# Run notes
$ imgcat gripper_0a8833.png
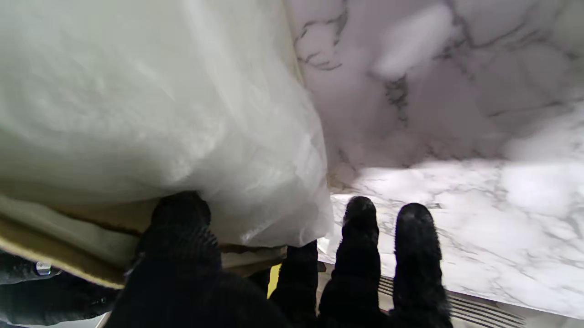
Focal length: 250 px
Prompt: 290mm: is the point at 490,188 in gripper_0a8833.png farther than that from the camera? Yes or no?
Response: No

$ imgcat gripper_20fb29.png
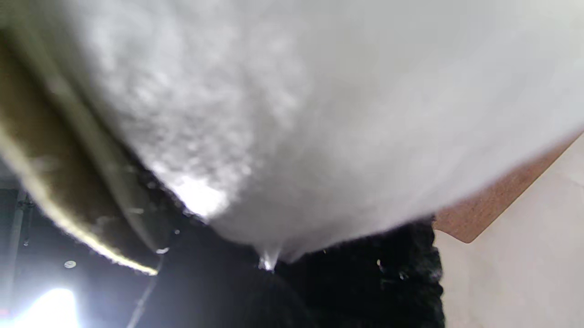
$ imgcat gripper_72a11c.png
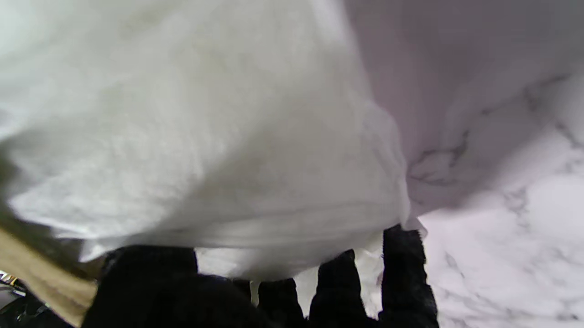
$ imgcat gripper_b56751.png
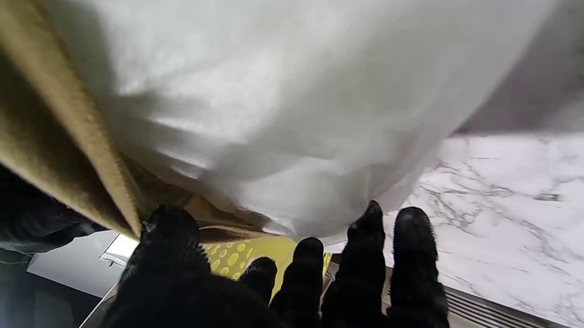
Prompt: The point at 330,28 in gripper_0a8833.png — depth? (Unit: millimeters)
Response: 97mm

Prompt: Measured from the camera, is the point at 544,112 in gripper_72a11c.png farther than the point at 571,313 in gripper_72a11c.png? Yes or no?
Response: No

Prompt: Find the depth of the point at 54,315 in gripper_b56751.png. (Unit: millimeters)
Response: 3490mm

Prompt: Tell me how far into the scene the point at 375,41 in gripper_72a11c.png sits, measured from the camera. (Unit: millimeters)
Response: 97mm

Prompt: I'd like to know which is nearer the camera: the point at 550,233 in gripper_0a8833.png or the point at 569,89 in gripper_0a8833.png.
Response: The point at 569,89 in gripper_0a8833.png

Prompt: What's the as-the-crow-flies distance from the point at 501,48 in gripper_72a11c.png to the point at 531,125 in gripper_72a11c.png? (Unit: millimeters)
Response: 34mm

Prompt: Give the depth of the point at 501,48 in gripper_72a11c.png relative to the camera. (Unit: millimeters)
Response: 85mm

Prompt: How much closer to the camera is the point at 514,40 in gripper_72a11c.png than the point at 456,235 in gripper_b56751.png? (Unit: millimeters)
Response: 174mm

